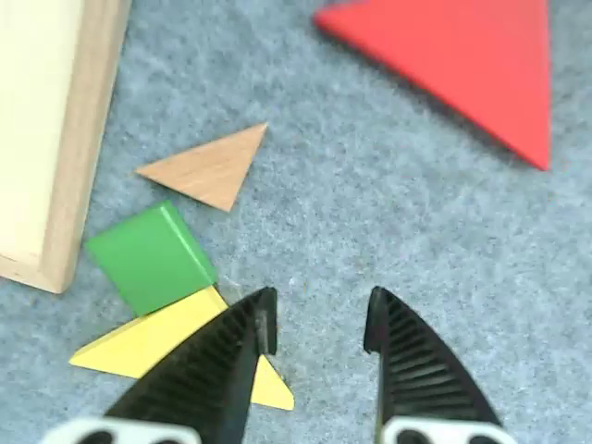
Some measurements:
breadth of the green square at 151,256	3.5 centimetres
